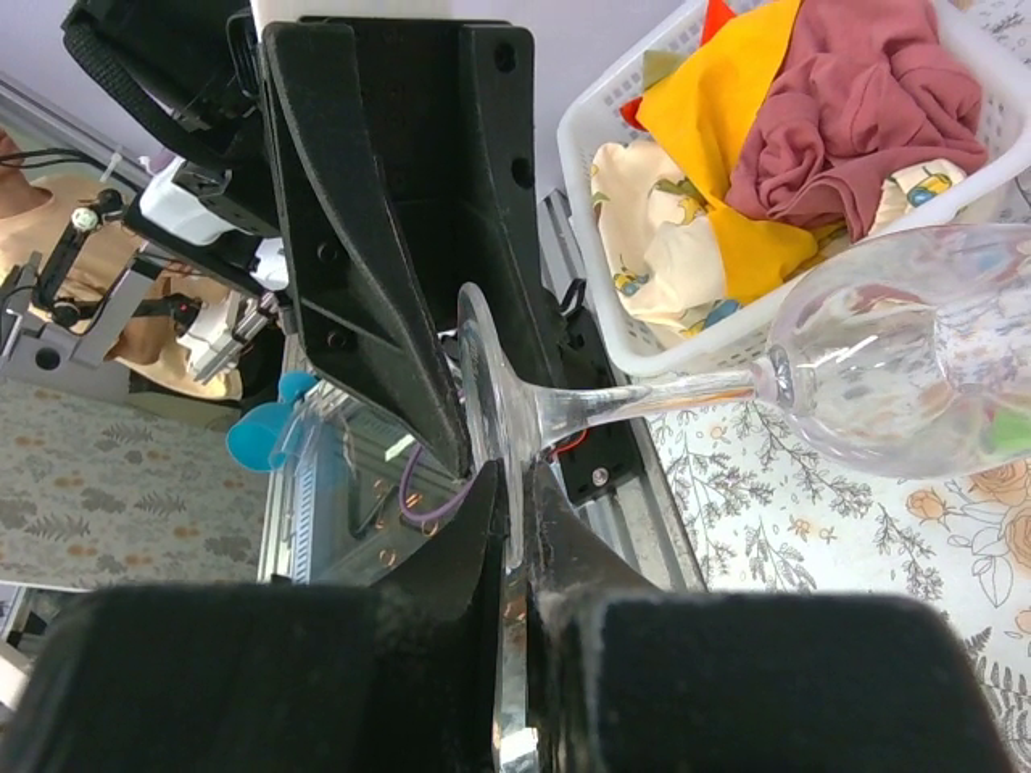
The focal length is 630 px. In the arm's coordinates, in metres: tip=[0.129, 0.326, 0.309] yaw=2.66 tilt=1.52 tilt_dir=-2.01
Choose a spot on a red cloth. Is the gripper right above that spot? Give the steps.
Red cloth: at (867, 100)
Spot straight below the gripper: (891, 680)
Gap right in the picture ≈ 0.111 m (as if seen from straight overhead; perspective puts the point's pixel left of the landing spot)
Gap up in the picture ≈ 0.280 m
Picture right, in the arm's axes = (cos(yaw), sin(yaw)) = (cos(2.66), sin(2.66)) = (-0.886, 0.463)
Picture up, in the arm's axes = (-sin(yaw), cos(yaw)) = (-0.463, -0.886)
Move = gap right × picture right + gap up × picture up = 0.111 × (-0.886, 0.463) + 0.280 × (-0.463, -0.886) = (-0.228, -0.197) m
Goal = tip + move = (0.129, 0.326) + (-0.228, -0.197) = (-0.099, 0.129) m
Length of the move = √((-0.228)² + (-0.197)²) = 0.301 m
Lined up (within 0.02 m)? 0.301 ≥ 0.02, so no
